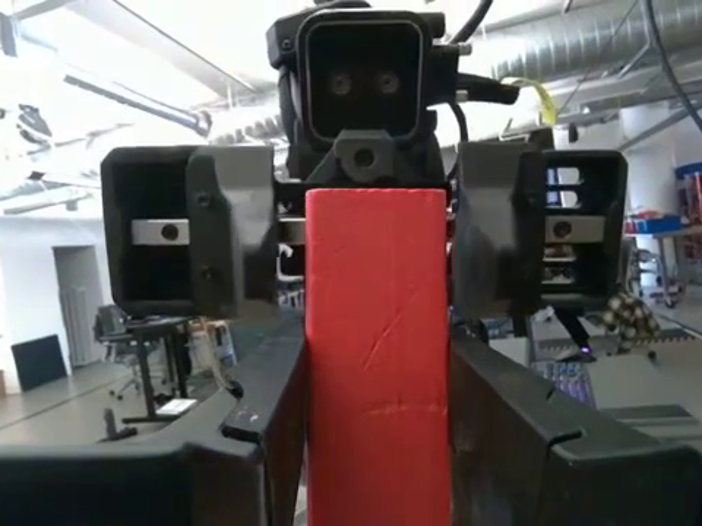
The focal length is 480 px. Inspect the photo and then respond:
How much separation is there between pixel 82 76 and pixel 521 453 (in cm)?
396.2

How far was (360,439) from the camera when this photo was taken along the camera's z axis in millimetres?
92

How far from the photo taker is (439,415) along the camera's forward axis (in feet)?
0.305

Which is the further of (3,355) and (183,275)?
(3,355)

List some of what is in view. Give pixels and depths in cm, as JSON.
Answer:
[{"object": "red block", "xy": [378, 351], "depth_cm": 9.4}]

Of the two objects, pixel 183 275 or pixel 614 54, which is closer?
pixel 183 275

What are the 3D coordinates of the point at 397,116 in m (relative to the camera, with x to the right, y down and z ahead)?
(0.018, -0.059, 0.190)

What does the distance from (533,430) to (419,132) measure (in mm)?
146

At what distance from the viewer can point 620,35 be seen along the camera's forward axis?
147.18 inches

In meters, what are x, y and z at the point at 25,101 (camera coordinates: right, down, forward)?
(-2.405, -1.194, 3.423)

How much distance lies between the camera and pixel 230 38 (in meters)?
3.623

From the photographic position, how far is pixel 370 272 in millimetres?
96

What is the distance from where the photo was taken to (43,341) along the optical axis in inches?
213.64

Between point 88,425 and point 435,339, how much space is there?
4.731 m

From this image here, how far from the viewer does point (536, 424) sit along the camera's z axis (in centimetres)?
6.4

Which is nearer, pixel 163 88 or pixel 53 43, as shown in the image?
pixel 53 43

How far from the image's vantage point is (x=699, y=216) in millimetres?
4947

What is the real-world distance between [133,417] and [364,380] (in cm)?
446.5
